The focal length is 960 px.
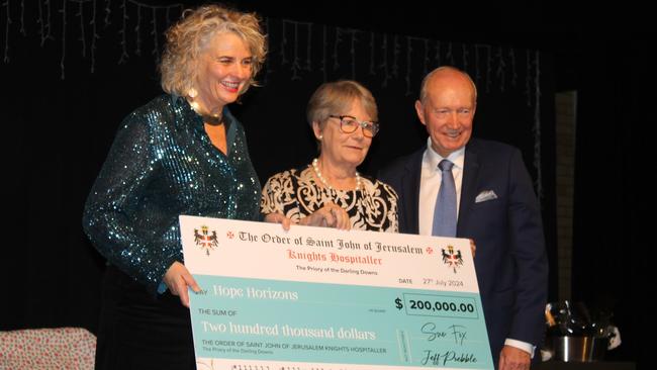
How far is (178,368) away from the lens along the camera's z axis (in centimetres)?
267

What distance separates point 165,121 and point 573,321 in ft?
11.1

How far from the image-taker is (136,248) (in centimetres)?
263

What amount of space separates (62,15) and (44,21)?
4.3 inches

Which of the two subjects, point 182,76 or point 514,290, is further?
point 514,290

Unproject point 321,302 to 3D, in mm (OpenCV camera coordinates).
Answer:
(-20, 361, 2934)

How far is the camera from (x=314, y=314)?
2.90 meters

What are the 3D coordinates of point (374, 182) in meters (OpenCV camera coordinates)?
(0.18, -0.01, 3.71)

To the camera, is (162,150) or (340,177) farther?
(340,177)

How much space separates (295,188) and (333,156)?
0.21 m

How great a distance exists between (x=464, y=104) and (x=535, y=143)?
3145 millimetres

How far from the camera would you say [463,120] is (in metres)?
3.84

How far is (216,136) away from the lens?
290 cm

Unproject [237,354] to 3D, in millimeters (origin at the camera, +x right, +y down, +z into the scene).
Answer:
(-260, 480, 2717)

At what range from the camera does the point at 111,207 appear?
105 inches

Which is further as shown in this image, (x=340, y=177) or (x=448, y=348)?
(x=340, y=177)

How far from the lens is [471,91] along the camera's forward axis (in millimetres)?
3861

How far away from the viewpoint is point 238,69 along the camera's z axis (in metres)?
2.89

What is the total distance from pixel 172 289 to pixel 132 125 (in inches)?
18.8

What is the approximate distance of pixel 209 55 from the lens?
2.89 m

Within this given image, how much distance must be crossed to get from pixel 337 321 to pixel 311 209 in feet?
2.14
